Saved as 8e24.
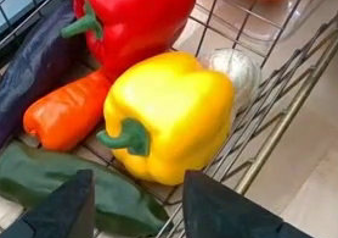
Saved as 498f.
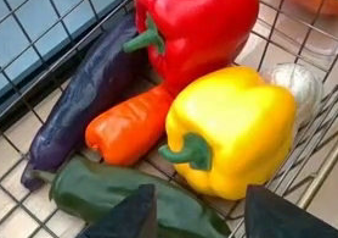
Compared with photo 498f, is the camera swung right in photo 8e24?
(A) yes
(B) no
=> (A) yes
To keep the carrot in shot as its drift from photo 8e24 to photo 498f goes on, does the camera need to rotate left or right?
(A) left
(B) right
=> (B) right
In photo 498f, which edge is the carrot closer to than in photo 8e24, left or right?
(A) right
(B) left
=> (A) right
